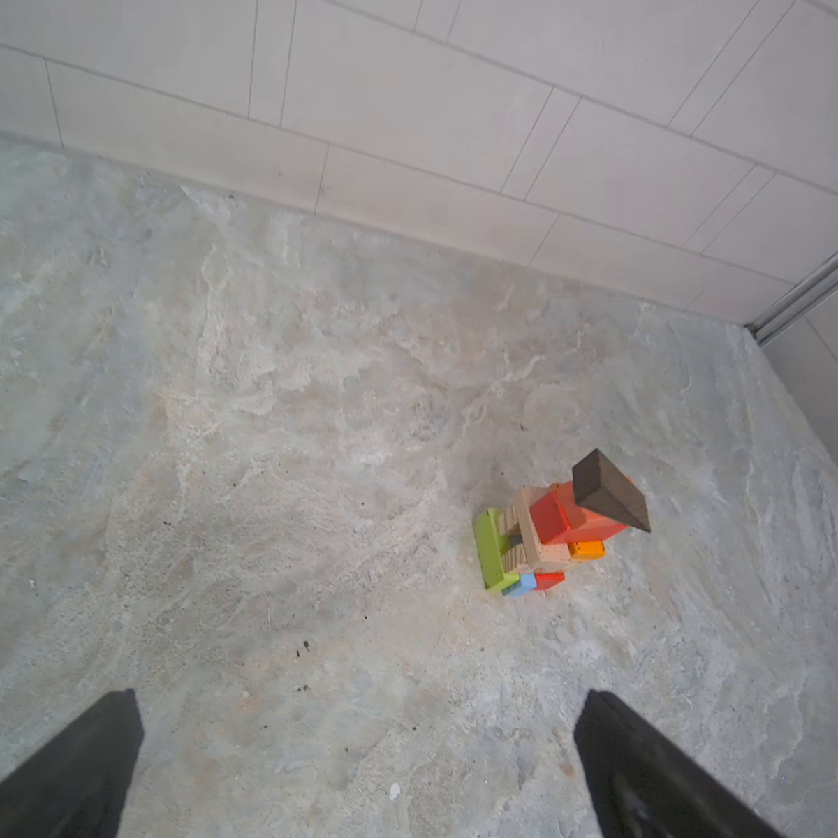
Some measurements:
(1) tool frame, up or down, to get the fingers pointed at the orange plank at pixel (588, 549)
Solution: Down.
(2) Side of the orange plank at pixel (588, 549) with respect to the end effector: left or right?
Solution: Right.
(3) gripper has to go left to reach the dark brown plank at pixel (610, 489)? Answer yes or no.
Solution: No.
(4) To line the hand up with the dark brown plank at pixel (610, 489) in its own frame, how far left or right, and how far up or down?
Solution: Right: 17.1cm, down: 7.6cm.
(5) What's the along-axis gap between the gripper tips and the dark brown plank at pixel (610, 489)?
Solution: 20.1cm.
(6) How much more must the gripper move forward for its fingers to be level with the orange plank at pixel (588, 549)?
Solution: 22.7cm.
